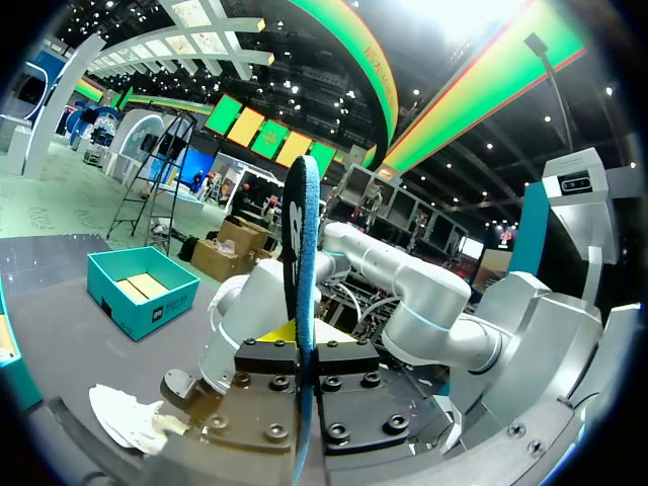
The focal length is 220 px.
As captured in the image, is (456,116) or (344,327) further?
(456,116)

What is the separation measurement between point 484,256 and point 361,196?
5.703 meters

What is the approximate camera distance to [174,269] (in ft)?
2.473

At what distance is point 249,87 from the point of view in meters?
5.423

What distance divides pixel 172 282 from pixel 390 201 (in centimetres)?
220.4

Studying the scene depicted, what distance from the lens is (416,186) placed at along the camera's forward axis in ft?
21.545

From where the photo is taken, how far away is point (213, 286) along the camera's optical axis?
262.1cm

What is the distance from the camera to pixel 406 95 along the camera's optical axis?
3.940 m

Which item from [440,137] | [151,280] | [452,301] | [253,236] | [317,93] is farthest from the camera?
[317,93]

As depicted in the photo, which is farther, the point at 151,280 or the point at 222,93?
the point at 222,93

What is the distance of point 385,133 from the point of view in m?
4.744

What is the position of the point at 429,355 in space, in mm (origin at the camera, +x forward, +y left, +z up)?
(314, -210, -210)

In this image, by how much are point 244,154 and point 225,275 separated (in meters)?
5.254

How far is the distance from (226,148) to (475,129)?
7.530 metres

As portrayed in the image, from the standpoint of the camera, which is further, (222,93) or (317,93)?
(222,93)

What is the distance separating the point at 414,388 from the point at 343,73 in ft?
20.478

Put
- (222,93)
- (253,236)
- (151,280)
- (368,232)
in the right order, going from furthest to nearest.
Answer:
(222,93) → (253,236) → (368,232) → (151,280)

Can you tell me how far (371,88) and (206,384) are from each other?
5042 millimetres

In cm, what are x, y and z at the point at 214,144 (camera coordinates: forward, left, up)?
(642.9, 360.5, 346.5)

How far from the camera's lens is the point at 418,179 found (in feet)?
21.098

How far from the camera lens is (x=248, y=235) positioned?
3.111 metres

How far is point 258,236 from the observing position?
3461 millimetres

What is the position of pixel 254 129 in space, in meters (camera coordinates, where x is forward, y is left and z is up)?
(6.193, 2.024, 3.734)
